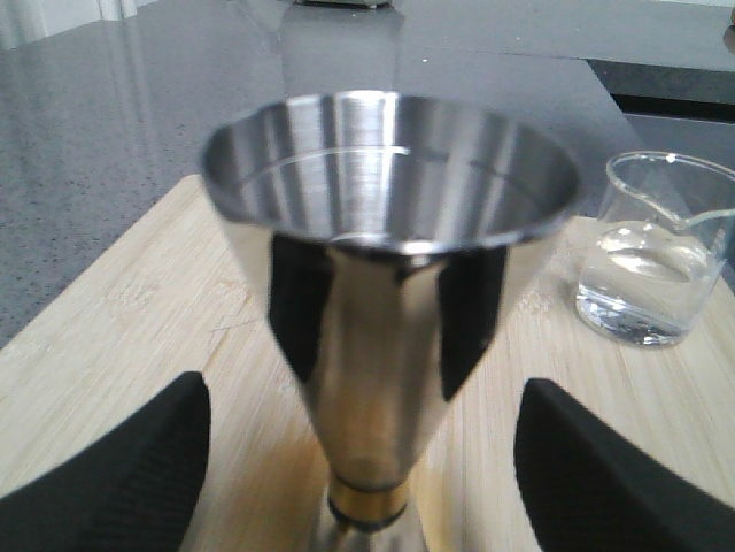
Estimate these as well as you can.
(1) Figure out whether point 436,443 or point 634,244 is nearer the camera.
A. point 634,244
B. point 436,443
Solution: B
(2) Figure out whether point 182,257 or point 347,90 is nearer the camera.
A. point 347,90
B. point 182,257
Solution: B
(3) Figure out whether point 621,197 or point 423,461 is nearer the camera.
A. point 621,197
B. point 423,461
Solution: B
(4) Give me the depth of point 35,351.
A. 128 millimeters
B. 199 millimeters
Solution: B
